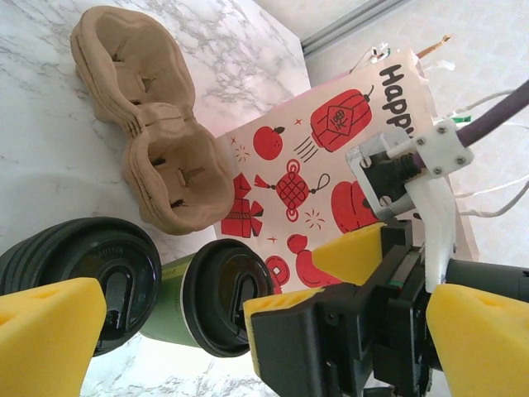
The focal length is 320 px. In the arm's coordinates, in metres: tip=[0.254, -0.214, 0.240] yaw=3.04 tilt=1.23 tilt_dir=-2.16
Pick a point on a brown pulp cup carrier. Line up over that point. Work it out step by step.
Brown pulp cup carrier: at (131, 66)
Spot straight below the gripper: (1, 329)
Error right in the picture ≈ 0.022 m
Error up in the picture ≈ 0.252 m
Picture right, in the arm's axes = (cos(yaw), sin(yaw)) = (cos(3.04), sin(3.04)) = (-0.995, 0.101)
Picture up, in the arm's axes = (-sin(yaw), cos(yaw)) = (-0.101, -0.995)
Move = error right * picture right + error up * picture up = 0.022 * (-0.995, 0.101) + 0.252 * (-0.101, -0.995) = (-0.047, -0.249) m
Goal = tip + move = (0.254, -0.214) + (-0.047, -0.249) = (0.207, -0.463) m
Length of the move = sqrt((-0.047)^2 + (-0.249)^2) = 0.253 m
Lined up already (within 0.02 m)? 0.253 >= 0.02, so no
